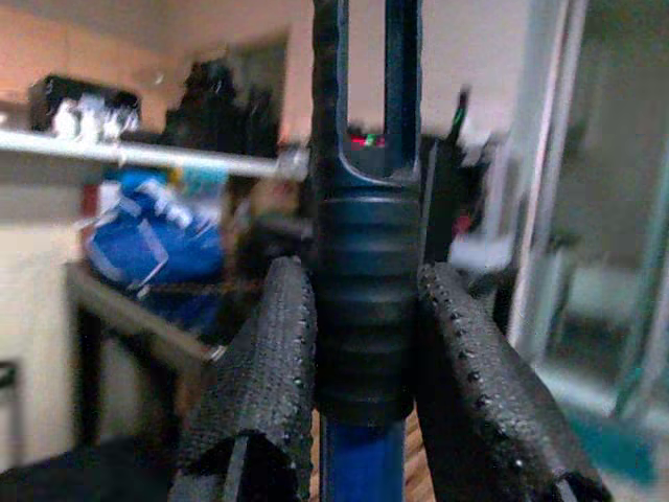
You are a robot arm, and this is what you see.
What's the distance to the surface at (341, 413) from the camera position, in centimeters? I'd say 8.6 cm.
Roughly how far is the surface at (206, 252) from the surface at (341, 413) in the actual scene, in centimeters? Approximately 96.6 cm.
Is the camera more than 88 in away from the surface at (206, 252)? No.
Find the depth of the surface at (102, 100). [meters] The surface at (102, 100) sits about 1.317 m away.
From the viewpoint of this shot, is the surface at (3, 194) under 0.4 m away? No.
